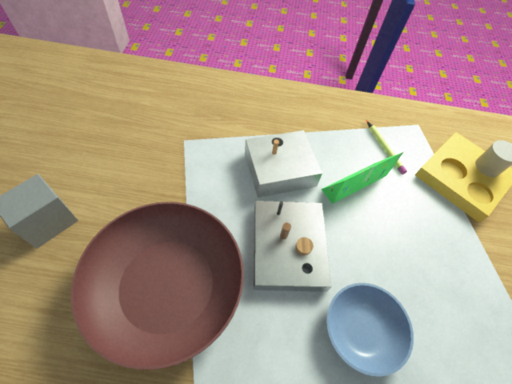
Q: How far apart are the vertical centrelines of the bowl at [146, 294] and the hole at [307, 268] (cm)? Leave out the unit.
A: 17
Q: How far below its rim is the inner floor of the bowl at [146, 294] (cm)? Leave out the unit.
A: 4
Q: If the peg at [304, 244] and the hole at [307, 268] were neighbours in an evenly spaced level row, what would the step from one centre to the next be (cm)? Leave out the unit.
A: 3
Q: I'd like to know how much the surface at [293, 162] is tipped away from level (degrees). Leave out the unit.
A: 0
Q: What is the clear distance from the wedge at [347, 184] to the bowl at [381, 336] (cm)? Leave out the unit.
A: 12
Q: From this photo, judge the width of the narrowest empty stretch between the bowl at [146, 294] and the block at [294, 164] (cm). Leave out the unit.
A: 8
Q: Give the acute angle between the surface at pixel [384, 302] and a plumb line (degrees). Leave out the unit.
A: 39
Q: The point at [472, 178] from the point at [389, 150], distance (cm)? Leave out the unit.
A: 13
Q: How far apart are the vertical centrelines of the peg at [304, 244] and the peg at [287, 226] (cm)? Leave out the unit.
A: 3
